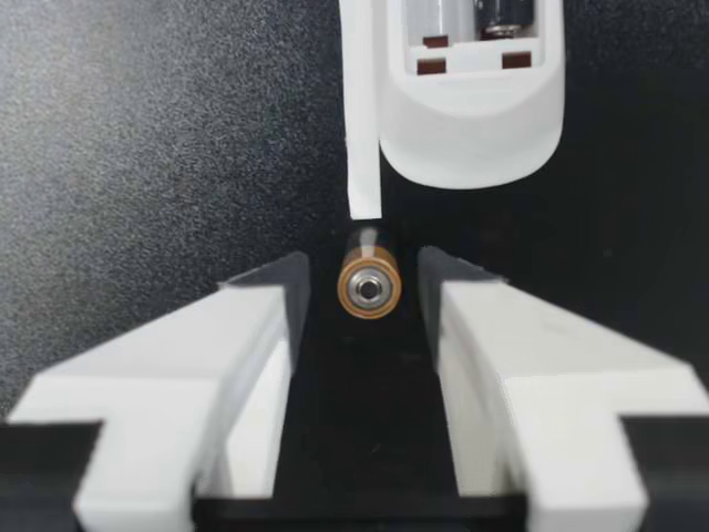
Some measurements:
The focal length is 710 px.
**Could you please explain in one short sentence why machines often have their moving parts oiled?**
Oil reduces friction and wear between the moving parts.

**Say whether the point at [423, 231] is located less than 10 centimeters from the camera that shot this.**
No.

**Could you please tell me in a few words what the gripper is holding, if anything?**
Nothing; its fingers are open.

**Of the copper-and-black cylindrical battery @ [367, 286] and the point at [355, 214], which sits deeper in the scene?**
The point at [355, 214].

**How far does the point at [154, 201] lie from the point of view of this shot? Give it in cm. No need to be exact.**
20 centimeters.

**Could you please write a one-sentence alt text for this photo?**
An open gripper is positioned around a copper-topped battery on a dark surface, near a white device with an open battery compartment.

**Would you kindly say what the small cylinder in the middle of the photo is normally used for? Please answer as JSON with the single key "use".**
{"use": "powering small electronic devices"}

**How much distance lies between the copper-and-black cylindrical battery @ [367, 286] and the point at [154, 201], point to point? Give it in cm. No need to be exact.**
8 centimeters.

